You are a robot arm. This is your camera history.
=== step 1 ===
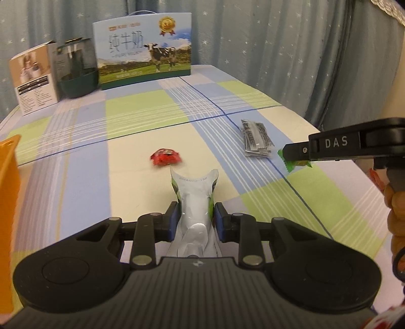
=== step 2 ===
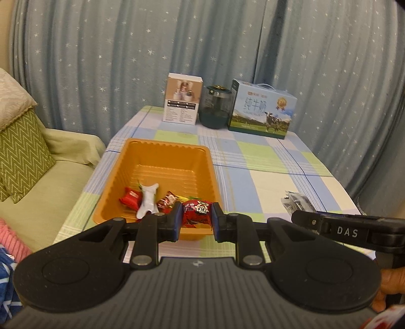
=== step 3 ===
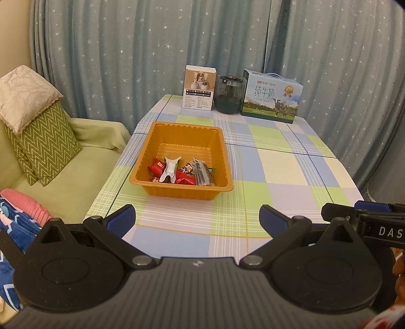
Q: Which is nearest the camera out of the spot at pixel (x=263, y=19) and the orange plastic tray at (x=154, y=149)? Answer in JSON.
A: {"answer": "orange plastic tray at (x=154, y=149)"}
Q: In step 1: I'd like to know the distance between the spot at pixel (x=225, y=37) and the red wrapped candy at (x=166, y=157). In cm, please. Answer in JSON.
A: {"answer_cm": 71.1}
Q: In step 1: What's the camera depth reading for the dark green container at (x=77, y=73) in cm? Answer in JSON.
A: {"answer_cm": 39.9}
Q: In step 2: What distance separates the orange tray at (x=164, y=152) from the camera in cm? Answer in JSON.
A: {"answer_cm": 48.4}
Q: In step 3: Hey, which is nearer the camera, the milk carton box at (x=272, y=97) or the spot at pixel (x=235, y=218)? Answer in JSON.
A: {"answer": "spot at pixel (x=235, y=218)"}
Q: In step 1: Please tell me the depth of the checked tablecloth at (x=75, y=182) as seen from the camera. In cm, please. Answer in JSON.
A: {"answer_cm": 21.8}
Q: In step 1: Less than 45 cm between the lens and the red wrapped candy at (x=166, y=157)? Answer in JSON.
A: {"answer": true}
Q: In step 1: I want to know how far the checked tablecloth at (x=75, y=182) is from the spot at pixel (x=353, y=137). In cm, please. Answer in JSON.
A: {"answer_cm": 29.7}
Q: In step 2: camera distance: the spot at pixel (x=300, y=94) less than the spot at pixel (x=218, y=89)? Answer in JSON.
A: {"answer": false}
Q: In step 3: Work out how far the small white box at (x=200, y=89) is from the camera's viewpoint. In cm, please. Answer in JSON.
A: {"answer_cm": 79.5}
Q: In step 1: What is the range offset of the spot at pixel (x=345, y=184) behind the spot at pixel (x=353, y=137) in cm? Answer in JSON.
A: {"answer_cm": 13.8}
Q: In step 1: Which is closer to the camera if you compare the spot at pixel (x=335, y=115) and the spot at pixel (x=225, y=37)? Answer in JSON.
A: {"answer": "spot at pixel (x=225, y=37)"}
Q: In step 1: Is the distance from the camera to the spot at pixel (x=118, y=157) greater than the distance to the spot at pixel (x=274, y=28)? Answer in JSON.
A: {"answer": false}
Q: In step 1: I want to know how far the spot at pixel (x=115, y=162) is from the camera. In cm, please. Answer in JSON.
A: {"answer_cm": 25.1}
